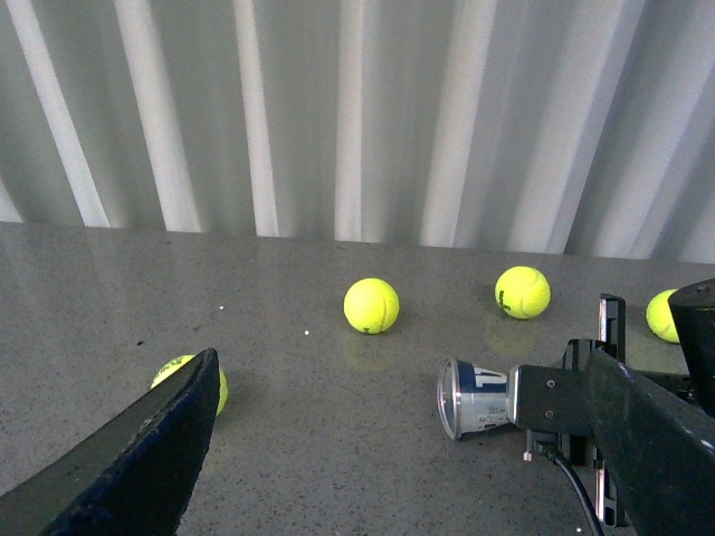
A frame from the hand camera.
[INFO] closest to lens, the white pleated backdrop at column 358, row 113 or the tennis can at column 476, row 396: The tennis can.
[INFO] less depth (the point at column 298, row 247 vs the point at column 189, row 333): The point at column 189, row 333.
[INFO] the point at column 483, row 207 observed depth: 713 millimetres.
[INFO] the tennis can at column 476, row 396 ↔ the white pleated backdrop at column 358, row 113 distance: 437 millimetres.
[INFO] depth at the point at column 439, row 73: 621 millimetres.
